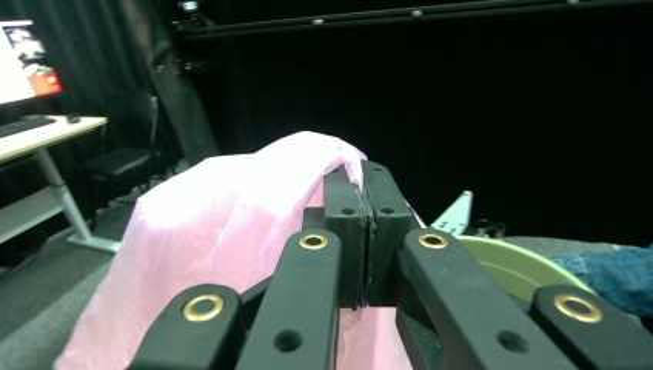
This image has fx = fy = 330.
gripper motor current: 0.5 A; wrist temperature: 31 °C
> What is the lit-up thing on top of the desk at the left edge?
a computer monitor
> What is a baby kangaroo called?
a joey
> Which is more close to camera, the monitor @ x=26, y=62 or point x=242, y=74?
point x=242, y=74
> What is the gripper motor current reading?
0.5 A
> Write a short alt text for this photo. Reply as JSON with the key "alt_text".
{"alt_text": "Wrist view of a dark robot gripper in a room with black curtains, with a desk and screen off to the left"}
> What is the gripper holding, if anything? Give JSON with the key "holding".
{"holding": "thin pink sheet, like cloth or plastic"}
